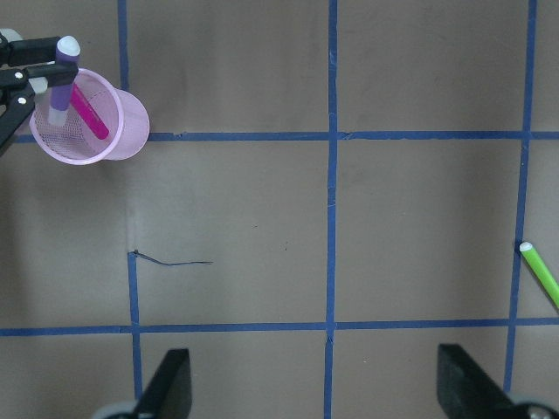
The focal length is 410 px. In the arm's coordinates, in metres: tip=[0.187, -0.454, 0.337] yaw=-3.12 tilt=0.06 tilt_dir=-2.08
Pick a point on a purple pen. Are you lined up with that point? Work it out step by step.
Purple pen: at (66, 47)
Spot straight below the gripper: (283, 239)
Offset right in the picture ~ -0.158 m
Offset up in the picture ~ 0.169 m
Picture right, in the arm's axes = (cos(yaw), sin(yaw)) = (cos(-3.12), sin(-3.12)) = (-1.000, -0.022)
Picture up, in the arm's axes = (-sin(yaw), cos(yaw)) = (0.022, -1.000)
Move = offset right * picture right + offset up * picture up = -0.158 * (-1.000, -0.022) + 0.169 * (0.022, -1.000) = (0.162, -0.166) m
New position = tip + move = (0.187, -0.454) + (0.162, -0.166) = (0.349, -0.620) m
Length of the move = sqrt(0.162**2 + (-0.166)**2) = 0.232 m
Lined up (within 0.02 m)? 0.232 >= 0.02, so no
